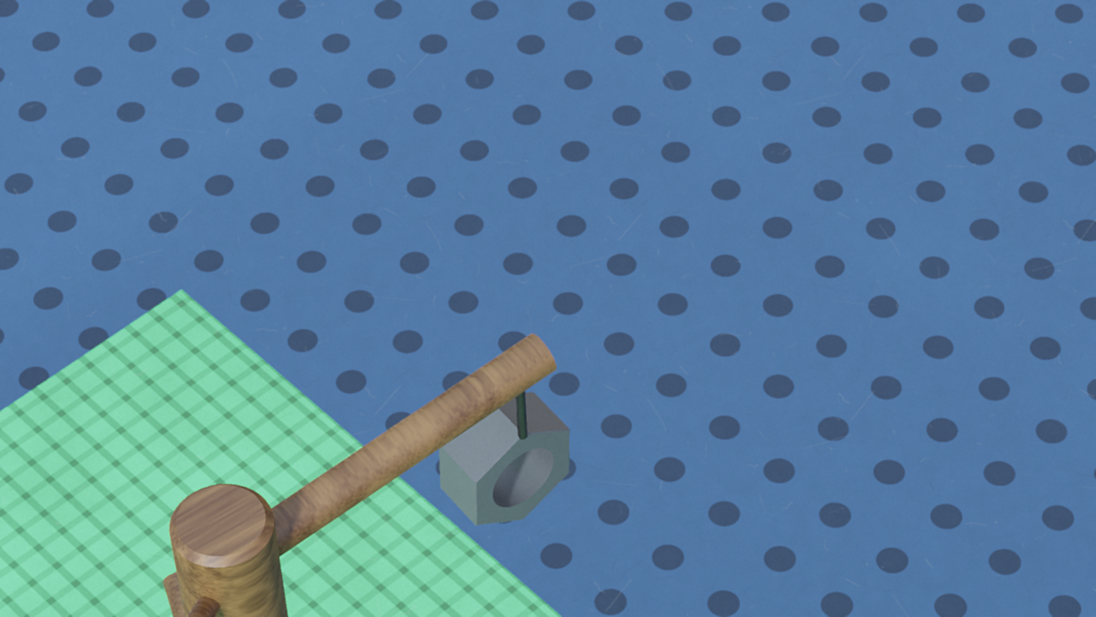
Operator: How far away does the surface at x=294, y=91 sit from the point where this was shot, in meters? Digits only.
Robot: 2.64
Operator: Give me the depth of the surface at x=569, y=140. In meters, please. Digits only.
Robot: 2.60
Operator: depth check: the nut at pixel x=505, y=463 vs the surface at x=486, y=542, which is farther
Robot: surface at x=486, y=542
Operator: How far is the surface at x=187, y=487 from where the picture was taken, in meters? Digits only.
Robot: 1.51
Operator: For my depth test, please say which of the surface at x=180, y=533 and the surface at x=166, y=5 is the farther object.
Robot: surface at x=166, y=5
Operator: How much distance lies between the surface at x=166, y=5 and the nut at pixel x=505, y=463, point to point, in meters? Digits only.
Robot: 1.83
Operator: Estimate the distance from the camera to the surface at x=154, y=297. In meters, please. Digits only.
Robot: 2.51
